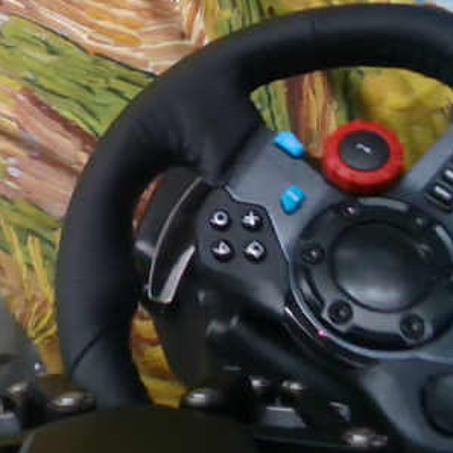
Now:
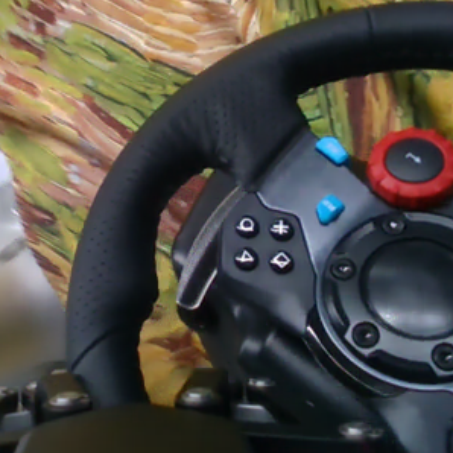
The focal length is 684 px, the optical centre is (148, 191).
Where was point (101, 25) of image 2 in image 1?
[41, 18]
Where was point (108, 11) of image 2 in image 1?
[49, 5]
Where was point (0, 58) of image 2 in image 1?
out of view
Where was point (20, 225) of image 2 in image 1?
out of view
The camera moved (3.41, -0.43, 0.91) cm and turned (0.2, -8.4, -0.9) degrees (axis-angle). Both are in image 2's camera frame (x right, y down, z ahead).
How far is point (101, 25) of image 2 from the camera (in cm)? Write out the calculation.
Same point in image 1: (41, 18)
Lens distortion: small
With the camera's turn undone = (41, 18) rotated by (-0.2, 8.4, 0.9) degrees = (145, 22)
Parallax in x = 145 − 101 = 44 px
Pixels from centre = 145 − 148 = -3 px
Depth = (focal length × move right − pixels from centre × move ahead) / parallax = (684 × 3.41 − (-3) × 0.91) / 44 = (2332.44 − (-2.73)) / 44 = 2335.17 / 44 = 53.1 cm
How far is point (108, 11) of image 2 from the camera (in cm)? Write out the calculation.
Same point in image 1: (49, 5)
Lens distortion: small
With the camera's turn undone = (49, 5) rotated by (-0.2, 8.4, 0.9) degrees = (153, 9)
Parallax in x = 153 − 108 = 45 px
Pixels from centre = 153 − 148 = 5 px
Depth = (focal length × move right − pixels from centre × move ahead) / parallax = (684 × 3.41 − 5 × 0.91) / 45 = (2332.44 − 4.55) / 45 = 2327.89 / 45 = 51.7 cm
